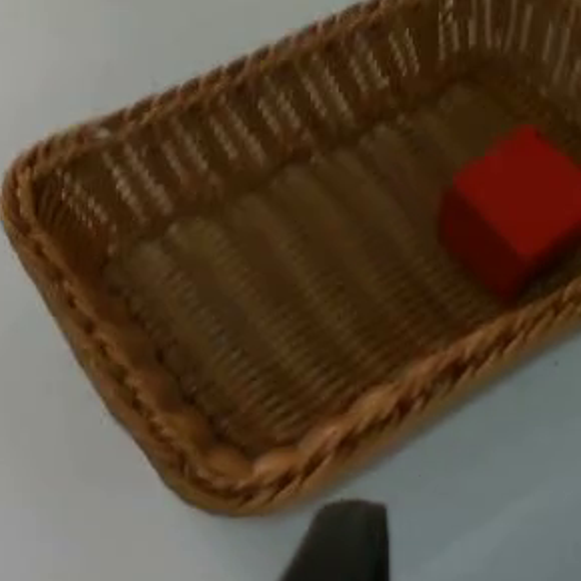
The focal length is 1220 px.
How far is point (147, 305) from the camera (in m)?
0.53
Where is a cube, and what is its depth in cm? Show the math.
Position in the image: (521, 207)
Opposite edges: (459, 260), (572, 160)
Size in the image = sqrt((572 - 459)**2 + (260 - 160)**2) = 151 px
Physical size ~ 6.7 cm
Depth = focal length * physical size / size in the image = 1220 * 6.7 / 151 = 54.1 cm
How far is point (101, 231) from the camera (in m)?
0.54
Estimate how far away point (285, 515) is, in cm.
50.0
